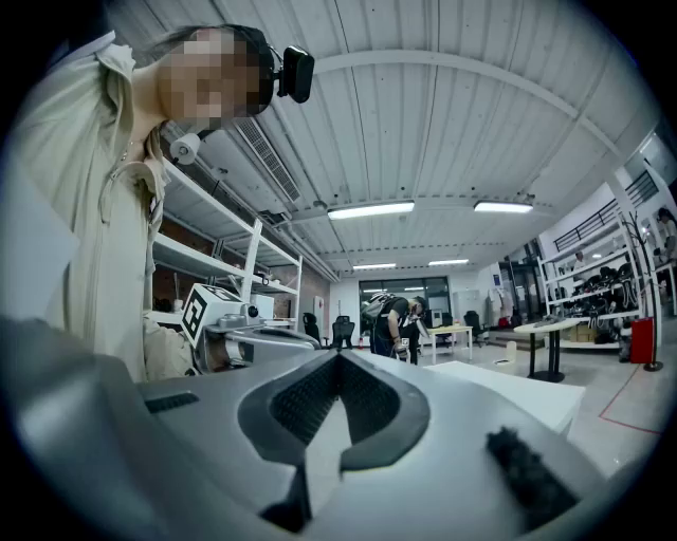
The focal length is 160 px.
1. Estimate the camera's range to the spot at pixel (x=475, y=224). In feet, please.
9.1 feet.
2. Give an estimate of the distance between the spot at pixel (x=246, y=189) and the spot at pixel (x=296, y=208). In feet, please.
3.3 feet.
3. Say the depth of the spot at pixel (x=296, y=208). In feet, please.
8.6 feet.
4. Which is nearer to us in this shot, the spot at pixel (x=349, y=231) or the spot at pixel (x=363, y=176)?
The spot at pixel (x=363, y=176).
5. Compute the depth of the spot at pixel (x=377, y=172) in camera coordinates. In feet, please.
6.2 feet.
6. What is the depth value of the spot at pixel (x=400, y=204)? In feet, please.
6.4 feet.
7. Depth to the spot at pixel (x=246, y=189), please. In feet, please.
5.6 feet.
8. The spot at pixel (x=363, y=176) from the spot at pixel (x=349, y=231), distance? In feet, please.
4.9 feet.
